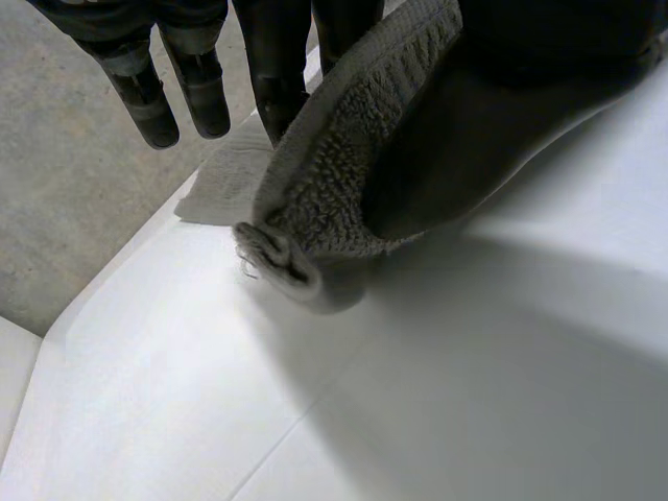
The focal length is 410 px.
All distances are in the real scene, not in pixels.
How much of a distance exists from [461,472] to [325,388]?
0.06m

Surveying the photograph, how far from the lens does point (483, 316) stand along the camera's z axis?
115 mm

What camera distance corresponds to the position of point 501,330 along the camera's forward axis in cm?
10.9

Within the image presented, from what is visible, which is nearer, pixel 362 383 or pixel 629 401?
pixel 629 401

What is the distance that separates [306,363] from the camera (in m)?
0.15

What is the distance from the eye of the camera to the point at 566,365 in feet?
0.31

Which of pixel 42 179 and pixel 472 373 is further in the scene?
pixel 42 179

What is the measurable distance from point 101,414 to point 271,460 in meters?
0.16

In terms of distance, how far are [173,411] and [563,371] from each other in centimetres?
16.5

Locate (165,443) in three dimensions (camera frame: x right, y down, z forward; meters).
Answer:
(-0.073, 0.082, 0.176)

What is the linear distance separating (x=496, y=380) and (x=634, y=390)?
0.093 feet

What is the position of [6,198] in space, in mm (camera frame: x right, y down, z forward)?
(-421, -71, 521)

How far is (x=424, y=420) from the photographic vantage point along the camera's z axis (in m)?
0.11

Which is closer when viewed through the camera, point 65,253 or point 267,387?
point 267,387

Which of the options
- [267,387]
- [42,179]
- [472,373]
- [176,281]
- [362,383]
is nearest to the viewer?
[472,373]

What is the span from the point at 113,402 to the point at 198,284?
3.31 inches

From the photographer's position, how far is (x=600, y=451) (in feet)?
0.26

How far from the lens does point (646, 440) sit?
0.248 feet

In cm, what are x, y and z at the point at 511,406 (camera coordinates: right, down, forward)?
(4.1, 3.6, 9.5)

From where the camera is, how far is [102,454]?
0.20 metres

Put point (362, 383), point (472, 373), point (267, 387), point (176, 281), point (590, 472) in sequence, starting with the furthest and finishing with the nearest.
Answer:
point (176, 281), point (267, 387), point (362, 383), point (472, 373), point (590, 472)

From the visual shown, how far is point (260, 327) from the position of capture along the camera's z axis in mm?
187

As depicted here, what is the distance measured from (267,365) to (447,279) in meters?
0.08
